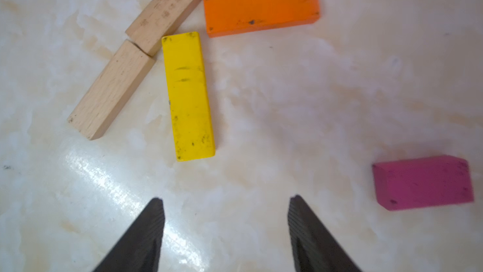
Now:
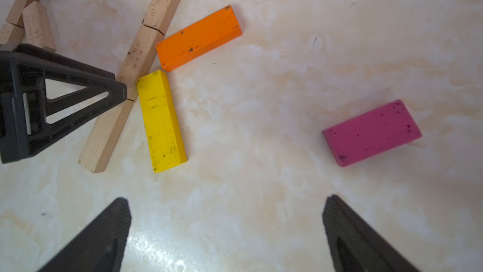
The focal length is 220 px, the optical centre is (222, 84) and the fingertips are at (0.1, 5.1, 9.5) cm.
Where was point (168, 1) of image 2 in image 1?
out of view
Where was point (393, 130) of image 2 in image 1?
[449, 189]
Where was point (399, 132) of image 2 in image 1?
[454, 192]
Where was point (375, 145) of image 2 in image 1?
[427, 198]
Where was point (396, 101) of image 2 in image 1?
[460, 160]
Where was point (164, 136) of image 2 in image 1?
[195, 120]
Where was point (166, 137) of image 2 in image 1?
[197, 121]
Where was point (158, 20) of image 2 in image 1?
out of view
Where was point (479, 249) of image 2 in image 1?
out of view
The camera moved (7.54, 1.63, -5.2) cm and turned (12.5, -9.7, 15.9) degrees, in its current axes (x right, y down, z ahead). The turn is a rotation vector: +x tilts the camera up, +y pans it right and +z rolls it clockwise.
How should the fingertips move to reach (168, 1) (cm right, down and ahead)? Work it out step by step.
Same point in image 1: out of view, so can't triangulate
Depth: about 24.6 cm
Right of the camera: about -6.0 cm
Down from the camera: about -8.7 cm
From the fingertips = (right, down, depth) - fingertips = (-6.0, -8.7, 24.6) - (0.1, 5.1, 9.5) = (-6.1, -13.8, 15.1) cm
Between the fingers? no
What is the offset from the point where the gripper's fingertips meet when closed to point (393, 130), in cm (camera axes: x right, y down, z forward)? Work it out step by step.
Same point in image 1: (449, 189)
Lens distortion: small
Without the rotation = (449, 189) rotated by (-12.5, 9.7, -15.9) degrees = (623, 189)
Shift in x = 623 - 393 = 230 px
Pixels from centre = 623 - 222 = 401 px
Depth = (focal length * move right - pixels from centre * move ahead) / shift = (220 * 7.54 - 401 * (-5.2)) / 230 = (1658.8 - (-2085.2)) / 230 = 3744 / 230 = 16.3 cm
Right of the camera: about 12.7 cm
Down from the camera: about 3.2 cm
From the fingertips = (right, down, depth) - fingertips = (12.7, 3.2, 16.3) - (0.1, 5.1, 9.5) = (12.6, -1.9, 6.8) cm
Between the fingers? no
